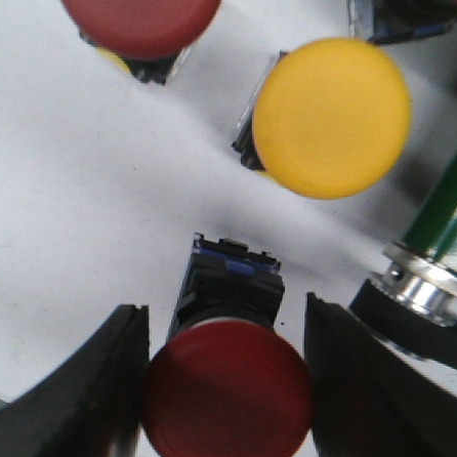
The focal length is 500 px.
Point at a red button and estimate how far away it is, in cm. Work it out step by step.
Pixel: (227, 412)
Opposite edges: (144, 401), (312, 401)
Size in the image = 312 - 144 = 168 px
Physical size ≈ 3.6 cm
Depth = focal length · physical size / size in the image = 500 · 3.6 / 168 = 10.7 cm
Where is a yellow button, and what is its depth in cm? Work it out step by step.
Pixel: (332, 110)
Opposite edges: (331, 39), (331, 197)
Size in the image = 197 - 39 = 158 px
Physical size ≈ 3.8 cm
Depth = focal length · physical size / size in the image = 500 · 3.8 / 158 = 12.0 cm
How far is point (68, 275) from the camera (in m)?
0.205
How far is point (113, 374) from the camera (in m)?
0.089
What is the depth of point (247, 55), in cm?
19.0
